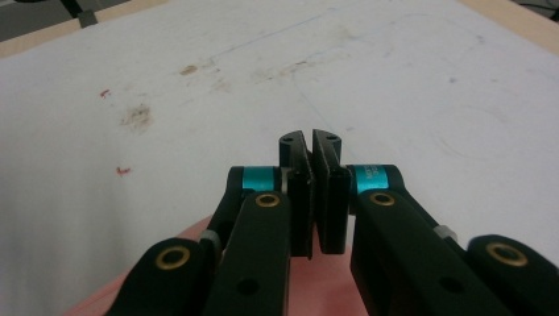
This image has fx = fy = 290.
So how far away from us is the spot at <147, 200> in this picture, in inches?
Estimated at 7.7 inches.

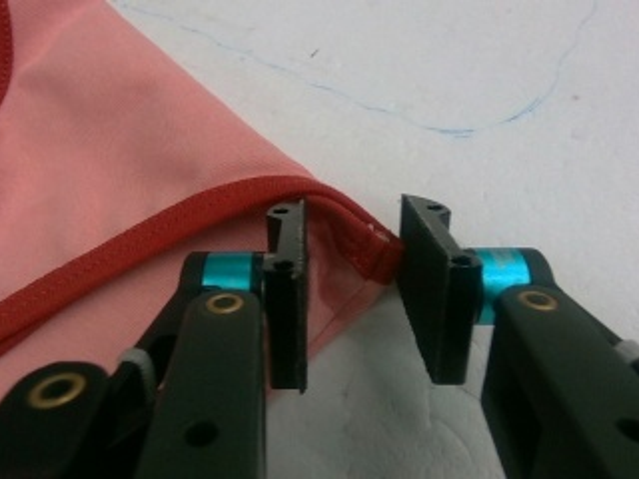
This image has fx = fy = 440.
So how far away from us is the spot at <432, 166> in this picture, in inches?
Estimated at 5.1 inches.

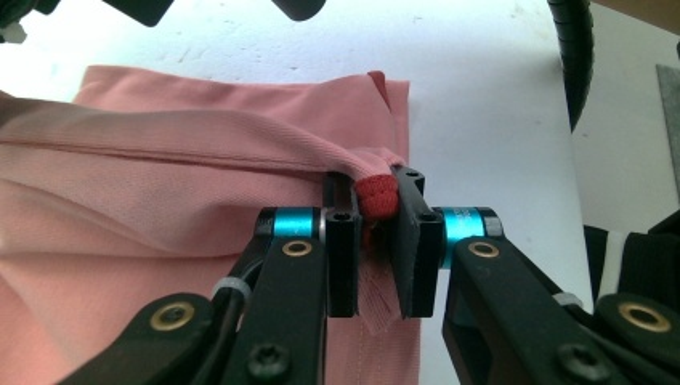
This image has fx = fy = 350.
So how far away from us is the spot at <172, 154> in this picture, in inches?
Estimated at 4.6 inches.

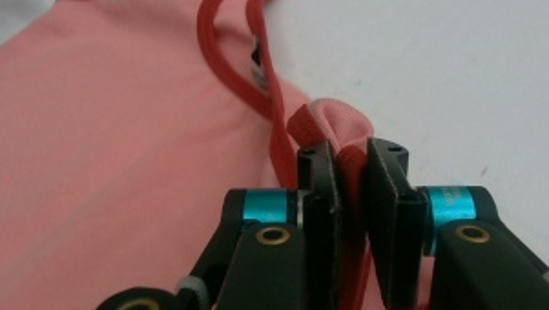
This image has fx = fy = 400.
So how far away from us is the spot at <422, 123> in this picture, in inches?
Estimated at 7.1 inches.

